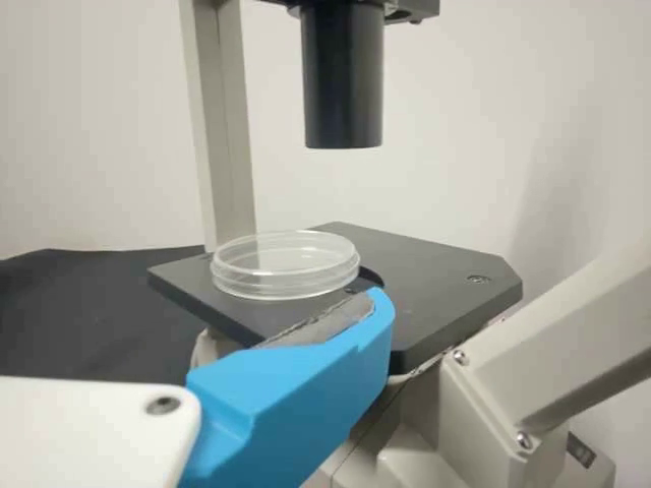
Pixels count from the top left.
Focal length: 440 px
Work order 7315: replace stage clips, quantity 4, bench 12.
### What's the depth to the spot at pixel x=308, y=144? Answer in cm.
25.5 cm.

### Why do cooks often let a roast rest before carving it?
Resting helps the meat hold on to its juices when it is cut.

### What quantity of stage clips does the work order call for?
4 stage clips

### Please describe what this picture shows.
A blue gripper finger with a grey pad reaches towards a clear round dish on the black stage of a microscope.

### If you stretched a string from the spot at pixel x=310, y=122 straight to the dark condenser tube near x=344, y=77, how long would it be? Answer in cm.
3.0 cm.

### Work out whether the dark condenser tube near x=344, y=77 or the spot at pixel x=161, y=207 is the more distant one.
The spot at pixel x=161, y=207.

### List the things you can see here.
A clear round dish, a microscope with a black stage and a black tube, a blue and white gripper, and a pale wall.

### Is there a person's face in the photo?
No, there isn't.

